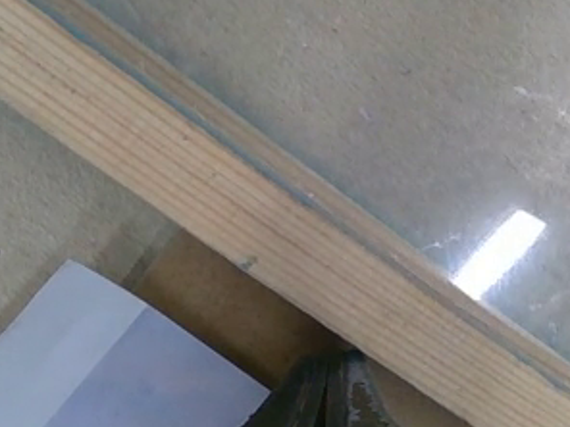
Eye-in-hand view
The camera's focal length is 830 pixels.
Q1. Can you tell how far the surface at 228,270 is from the camera? No need to be exact. Tell me briefly.
A1. Approximately 15 cm.

Q2. Can you tell how far the surface at 505,279 is from the camera? No need to be exact. Tell me briefly.
A2. Approximately 16 cm.

Q3. Can you tell how far the surface at 276,404 is from the camera? No need to be exact. Tell me briefly.
A3. Approximately 11 cm.

Q4. Can you tell how far the surface at 418,152 is from the camera? No need to be exact. Tell me briefly.
A4. Approximately 15 cm.

Q5. Can you tell how far the surface at 31,85 is from the camera? No need to be exact. Tell me briefly.
A5. Approximately 12 cm.

Q6. Can you tell how far the surface at 287,154 is from the camera? No need to be exact. Tell me briefly.
A6. Approximately 15 cm.

